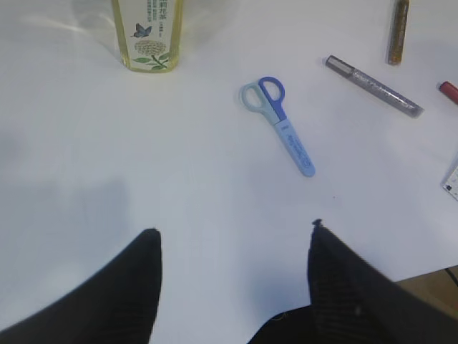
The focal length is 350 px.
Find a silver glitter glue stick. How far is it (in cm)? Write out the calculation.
Location: (348, 72)
Edge pixels: (328, 59), (419, 114)
Span in pixels = sqrt((419 - 328)^2 + (114 - 59)^2) = 106 px
Physical span: about 12.8 cm
Distance = focal length * physical span / span in pixels = 350 * 12.8 / 106 = 42.3 cm
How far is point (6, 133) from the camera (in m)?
0.33
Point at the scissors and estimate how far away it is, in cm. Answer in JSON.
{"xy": [270, 107], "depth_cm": 38.9}
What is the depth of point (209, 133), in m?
0.37
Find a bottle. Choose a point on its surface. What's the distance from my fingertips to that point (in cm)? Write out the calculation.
Where the fingertips would meet: pixel (235, 253), depth: about 12.0 cm
Bottle: pixel (148, 24), depth: about 29.7 cm
Ahead = object depth - fingertip depth = 29.7 - 12.0 = 17.7 cm
Right of the fingertips: about -7.0 cm
Down from the fingertips: about -14.5 cm
Distance = sqrt(ahead^2 + right^2 + down^2) = sqrt(17.7^2 + (-7.0)^2 + (-14.5)^2) = 23.9 cm
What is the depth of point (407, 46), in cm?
45.9
